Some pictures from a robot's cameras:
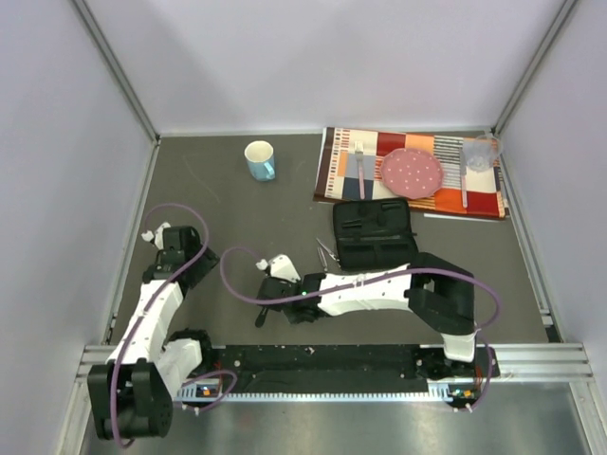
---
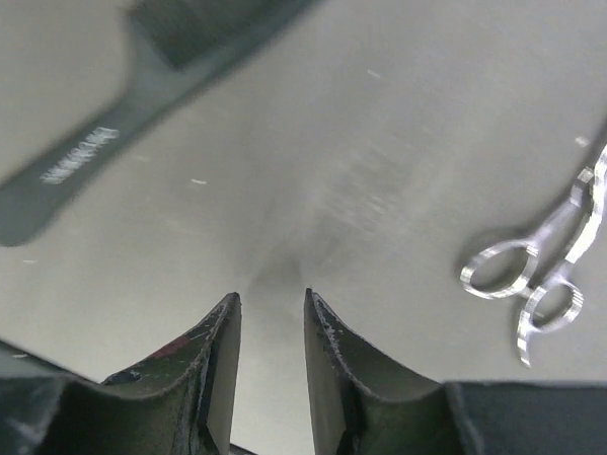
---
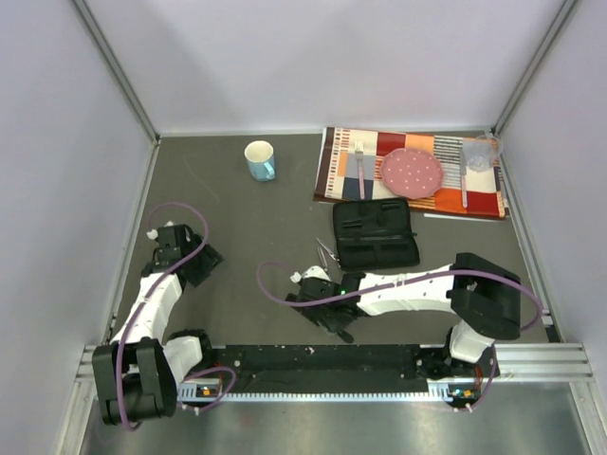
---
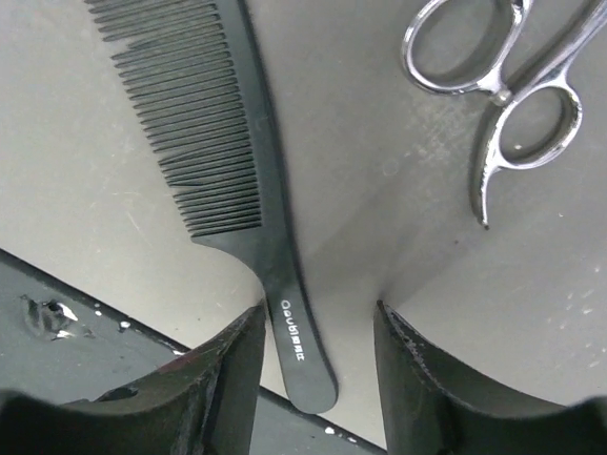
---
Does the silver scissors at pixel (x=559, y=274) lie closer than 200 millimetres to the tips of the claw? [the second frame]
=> Yes.
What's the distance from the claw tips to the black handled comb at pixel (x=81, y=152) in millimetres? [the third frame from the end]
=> 87
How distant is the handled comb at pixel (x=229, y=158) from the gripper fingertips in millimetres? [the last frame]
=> 62
